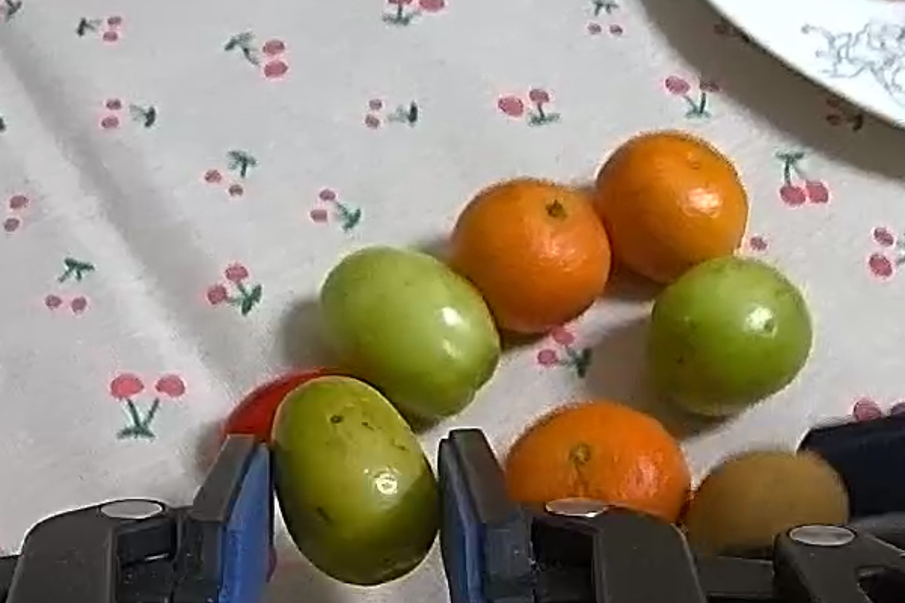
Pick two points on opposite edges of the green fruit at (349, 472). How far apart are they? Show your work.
True size ~ 3.1 cm
Edge pixels: (315, 378), (389, 582)
Apparent size = sqrt((389 - 315)**2 + (582 - 378)**2) = 217 px
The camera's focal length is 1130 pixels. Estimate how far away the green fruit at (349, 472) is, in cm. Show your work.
Depth = focal length * true size / apparent size = 1130 * 3.1 / 217 = 16.1 cm
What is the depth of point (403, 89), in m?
0.269
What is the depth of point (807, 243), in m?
0.238
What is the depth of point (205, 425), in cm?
20.8
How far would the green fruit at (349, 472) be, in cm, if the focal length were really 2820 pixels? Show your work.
Depth = focal length * true size / apparent size = 2820 * 3.1 / 217 = 40.3 cm
